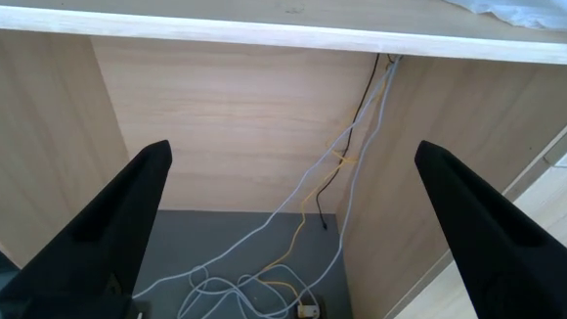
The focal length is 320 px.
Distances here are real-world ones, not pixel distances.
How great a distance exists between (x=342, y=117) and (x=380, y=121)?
0.105m

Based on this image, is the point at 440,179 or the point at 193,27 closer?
the point at 440,179

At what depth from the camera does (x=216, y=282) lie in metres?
1.011

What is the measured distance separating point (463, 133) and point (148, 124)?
2.429 ft

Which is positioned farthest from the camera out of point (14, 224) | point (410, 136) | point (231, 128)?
point (231, 128)

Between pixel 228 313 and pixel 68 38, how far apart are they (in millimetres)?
810

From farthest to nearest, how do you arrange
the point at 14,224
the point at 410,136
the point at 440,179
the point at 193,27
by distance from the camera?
the point at 410,136 > the point at 14,224 > the point at 193,27 > the point at 440,179

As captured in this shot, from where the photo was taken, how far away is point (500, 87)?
468mm

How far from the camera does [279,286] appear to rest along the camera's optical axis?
101.9cm

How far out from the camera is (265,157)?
0.995 m

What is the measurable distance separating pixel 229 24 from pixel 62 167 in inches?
22.41

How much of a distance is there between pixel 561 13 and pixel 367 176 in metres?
0.671

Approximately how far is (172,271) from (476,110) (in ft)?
3.044

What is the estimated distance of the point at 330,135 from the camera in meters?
0.942

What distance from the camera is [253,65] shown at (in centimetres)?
77.6

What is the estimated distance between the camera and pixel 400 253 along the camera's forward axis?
718 millimetres

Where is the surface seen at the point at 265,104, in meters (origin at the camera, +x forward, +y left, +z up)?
(0.857, 0.047, 0.141)

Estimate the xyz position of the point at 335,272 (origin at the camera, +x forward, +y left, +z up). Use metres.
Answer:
(1.065, -0.169, -0.368)

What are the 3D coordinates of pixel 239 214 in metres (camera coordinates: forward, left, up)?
(1.166, 0.159, -0.201)

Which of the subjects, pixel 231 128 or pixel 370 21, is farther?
pixel 231 128

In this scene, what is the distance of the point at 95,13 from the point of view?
233mm

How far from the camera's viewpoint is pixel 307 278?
3.419 ft

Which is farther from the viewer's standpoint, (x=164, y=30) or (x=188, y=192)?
(x=188, y=192)
